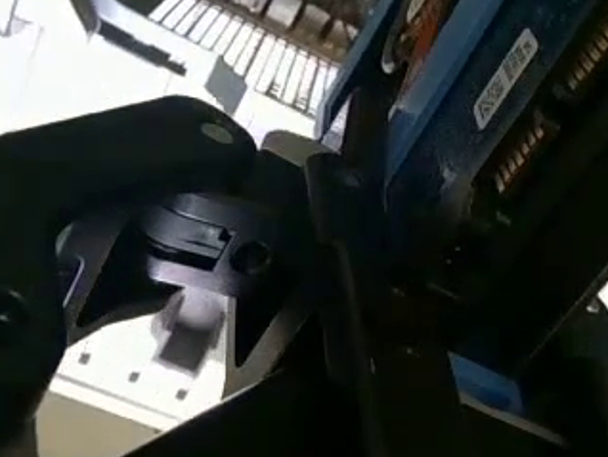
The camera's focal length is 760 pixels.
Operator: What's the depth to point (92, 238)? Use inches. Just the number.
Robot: 3.8
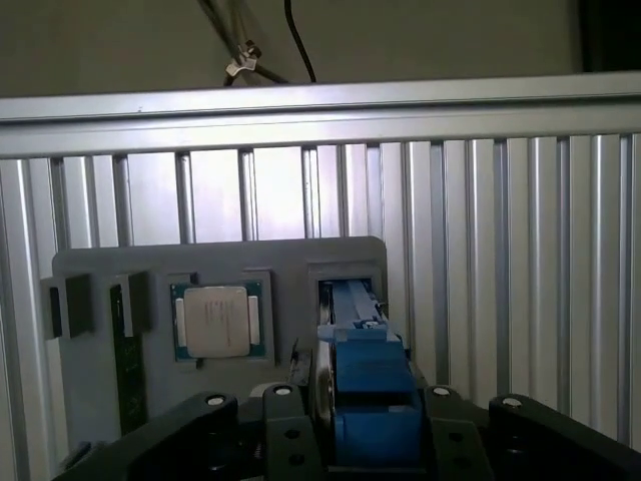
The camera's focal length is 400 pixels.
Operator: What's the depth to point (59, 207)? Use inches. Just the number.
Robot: 9.7
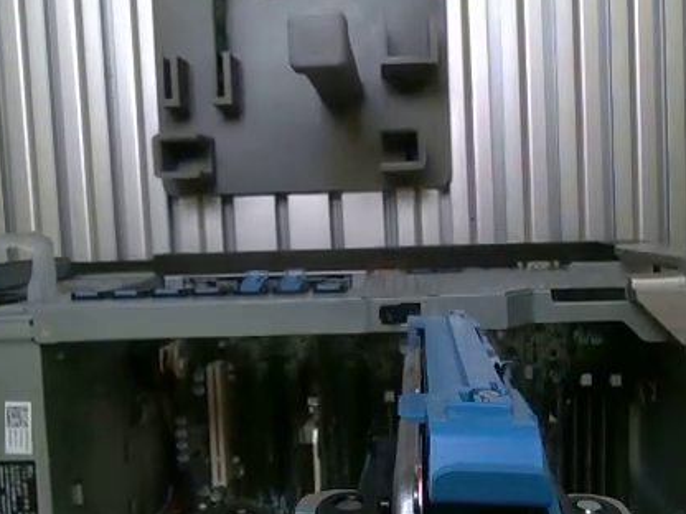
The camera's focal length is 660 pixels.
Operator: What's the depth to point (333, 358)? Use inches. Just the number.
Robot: 18.1
